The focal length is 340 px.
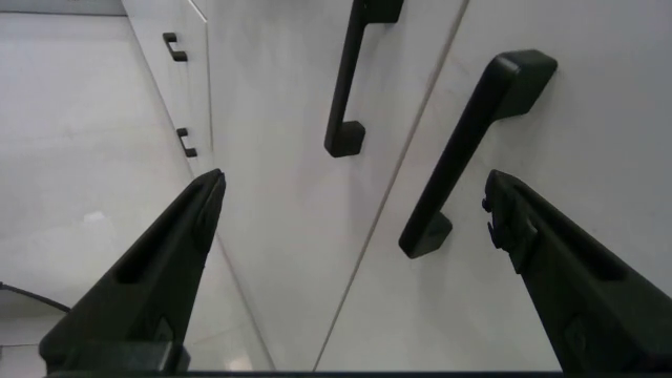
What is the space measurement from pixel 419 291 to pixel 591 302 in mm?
127

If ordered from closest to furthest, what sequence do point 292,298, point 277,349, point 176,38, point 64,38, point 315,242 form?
point 315,242, point 292,298, point 277,349, point 176,38, point 64,38

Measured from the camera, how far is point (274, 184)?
1.244 feet

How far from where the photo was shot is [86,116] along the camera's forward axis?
111.2cm

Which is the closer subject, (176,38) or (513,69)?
(513,69)

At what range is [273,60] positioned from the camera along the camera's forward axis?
1.006 ft

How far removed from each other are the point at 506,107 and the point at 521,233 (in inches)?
1.55

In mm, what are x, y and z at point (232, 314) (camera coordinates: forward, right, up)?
(695, -204, -253)

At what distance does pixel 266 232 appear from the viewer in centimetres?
45.4

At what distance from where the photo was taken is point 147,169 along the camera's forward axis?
37.81 inches

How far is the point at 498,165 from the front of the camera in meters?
0.13

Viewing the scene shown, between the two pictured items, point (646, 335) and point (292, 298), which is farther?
point (292, 298)

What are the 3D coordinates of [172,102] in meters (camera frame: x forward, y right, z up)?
(0.971, -0.457, 0.250)

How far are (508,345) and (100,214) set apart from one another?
949 mm

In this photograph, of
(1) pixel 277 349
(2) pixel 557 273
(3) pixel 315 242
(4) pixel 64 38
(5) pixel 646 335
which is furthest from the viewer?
(4) pixel 64 38

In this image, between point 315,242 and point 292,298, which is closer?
point 315,242

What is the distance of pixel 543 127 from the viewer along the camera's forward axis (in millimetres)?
112

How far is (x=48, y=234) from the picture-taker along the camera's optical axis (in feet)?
2.58

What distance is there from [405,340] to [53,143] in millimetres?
1206

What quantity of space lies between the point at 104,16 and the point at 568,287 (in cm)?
217.1

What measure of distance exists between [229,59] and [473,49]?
1.226 ft

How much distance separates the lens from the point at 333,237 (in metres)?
0.28

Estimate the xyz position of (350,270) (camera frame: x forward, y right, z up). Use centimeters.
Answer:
(26.2, 1.3, -6.1)
